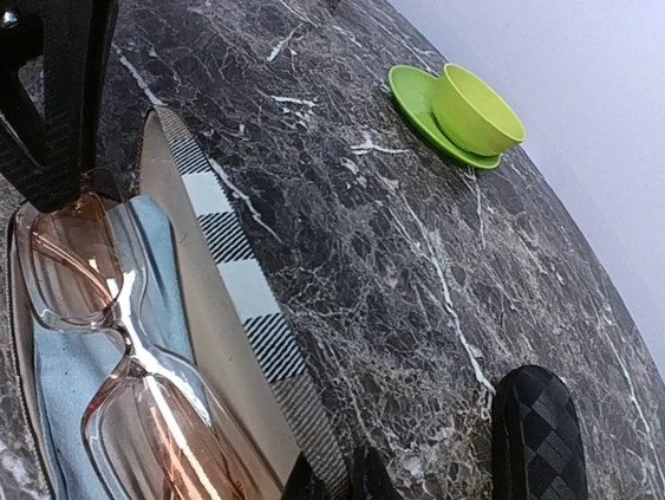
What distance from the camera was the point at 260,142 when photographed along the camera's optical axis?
0.254 m

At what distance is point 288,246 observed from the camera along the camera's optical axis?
0.220 m

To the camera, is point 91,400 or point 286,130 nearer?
point 91,400

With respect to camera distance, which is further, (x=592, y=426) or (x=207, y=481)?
(x=592, y=426)

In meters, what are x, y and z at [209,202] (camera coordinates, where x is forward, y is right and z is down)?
(0.110, -0.035, -0.013)

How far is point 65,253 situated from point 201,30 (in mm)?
241

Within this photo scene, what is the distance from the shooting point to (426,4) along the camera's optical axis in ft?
1.987

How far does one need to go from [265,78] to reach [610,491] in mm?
451

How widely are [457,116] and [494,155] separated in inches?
2.60

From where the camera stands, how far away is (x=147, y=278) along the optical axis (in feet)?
0.474

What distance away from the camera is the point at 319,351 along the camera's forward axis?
0.193 meters

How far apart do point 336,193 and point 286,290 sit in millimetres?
88

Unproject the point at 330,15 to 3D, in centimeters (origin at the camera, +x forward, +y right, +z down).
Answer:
(45.0, -0.3, -29.3)

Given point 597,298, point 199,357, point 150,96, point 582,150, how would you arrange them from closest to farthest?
point 199,357 < point 150,96 < point 597,298 < point 582,150

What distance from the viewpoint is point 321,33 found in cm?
40.3

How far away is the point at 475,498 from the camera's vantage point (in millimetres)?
187

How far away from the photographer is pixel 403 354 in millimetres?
219

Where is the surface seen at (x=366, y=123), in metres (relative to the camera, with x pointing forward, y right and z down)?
(0.335, 0.029, -0.108)

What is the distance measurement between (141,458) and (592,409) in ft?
1.153

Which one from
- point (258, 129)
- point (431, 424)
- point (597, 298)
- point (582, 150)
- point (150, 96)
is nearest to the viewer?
point (431, 424)

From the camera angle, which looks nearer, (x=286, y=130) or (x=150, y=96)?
(x=150, y=96)

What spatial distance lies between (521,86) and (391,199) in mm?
402

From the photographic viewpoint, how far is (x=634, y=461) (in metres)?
0.288
